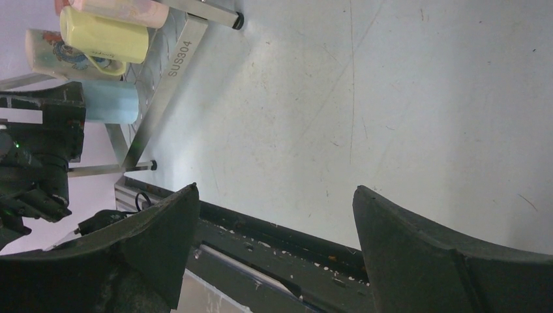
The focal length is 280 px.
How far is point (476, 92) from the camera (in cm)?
22.2
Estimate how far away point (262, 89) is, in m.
0.380
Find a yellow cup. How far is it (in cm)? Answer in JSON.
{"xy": [112, 39], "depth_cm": 44.9}
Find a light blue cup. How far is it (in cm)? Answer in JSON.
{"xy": [110, 96], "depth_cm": 50.1}
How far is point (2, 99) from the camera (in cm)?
36.0
